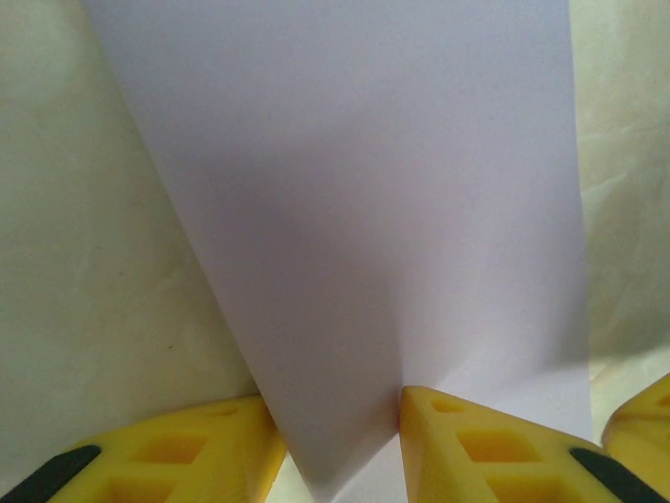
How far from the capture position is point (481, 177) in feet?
0.271

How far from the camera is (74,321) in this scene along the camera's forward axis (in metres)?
0.063

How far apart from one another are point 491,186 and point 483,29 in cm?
2.9

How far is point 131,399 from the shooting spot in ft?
0.231

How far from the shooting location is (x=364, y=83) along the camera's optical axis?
67mm

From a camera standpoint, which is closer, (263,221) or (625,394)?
(263,221)

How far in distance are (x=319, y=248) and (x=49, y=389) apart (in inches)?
1.93

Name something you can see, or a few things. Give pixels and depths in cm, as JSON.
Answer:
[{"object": "paper", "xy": [366, 210], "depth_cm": 7.4}]

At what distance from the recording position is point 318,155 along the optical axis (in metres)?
0.068

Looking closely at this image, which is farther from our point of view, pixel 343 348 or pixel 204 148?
pixel 343 348

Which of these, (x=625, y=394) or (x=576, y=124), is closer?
(x=576, y=124)

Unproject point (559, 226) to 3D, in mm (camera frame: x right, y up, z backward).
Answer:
(54, 7, -96)

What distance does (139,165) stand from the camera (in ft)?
0.197

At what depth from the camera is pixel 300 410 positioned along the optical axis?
0.263 feet

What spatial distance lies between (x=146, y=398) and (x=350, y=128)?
0.058m

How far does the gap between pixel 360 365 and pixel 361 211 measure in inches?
1.25

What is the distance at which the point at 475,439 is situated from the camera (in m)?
0.071

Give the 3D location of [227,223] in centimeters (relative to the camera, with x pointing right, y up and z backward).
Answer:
(-1.6, 0.5, -6.5)
